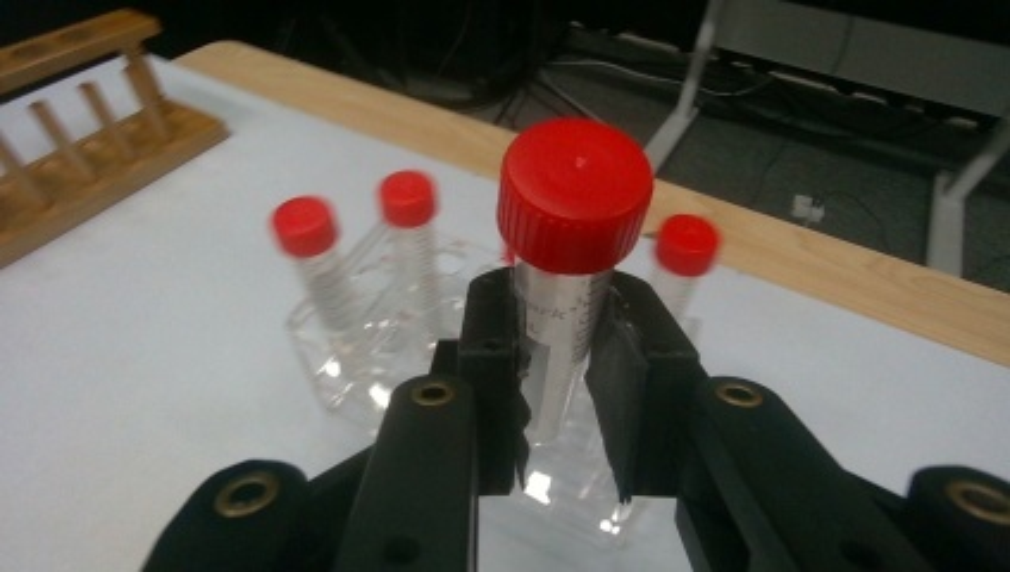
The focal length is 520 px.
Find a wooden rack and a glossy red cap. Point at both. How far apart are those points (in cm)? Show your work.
Wooden rack: pixel (58, 189), depth ≈ 34.5 cm
Glossy red cap: pixel (306, 232), depth ≈ 16.8 cm
Offset in the image plane ≈ 24.0 cm
Depth offset = 34.5 − 16.8 = 17.7 cm
Straight-line distance = √(offset in the image plane² + depth offset²) = √(24.0² + 17.7²) = 29.8 cm
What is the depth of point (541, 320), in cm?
8.3
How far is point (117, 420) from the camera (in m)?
0.255
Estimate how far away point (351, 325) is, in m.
0.211
